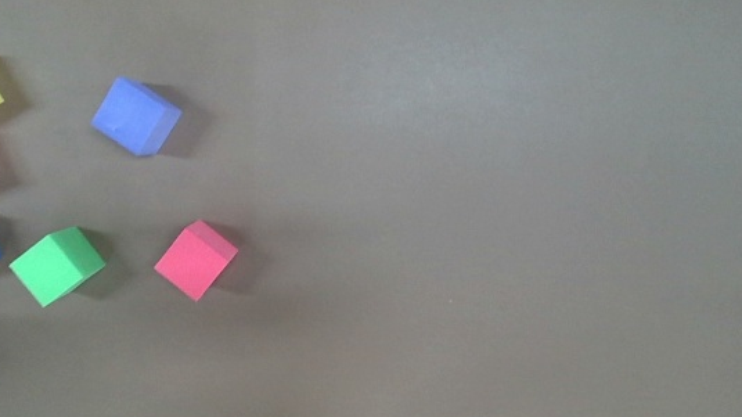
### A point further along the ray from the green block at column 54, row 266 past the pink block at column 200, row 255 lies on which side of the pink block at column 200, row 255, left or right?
right

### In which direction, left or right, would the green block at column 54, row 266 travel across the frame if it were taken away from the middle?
left

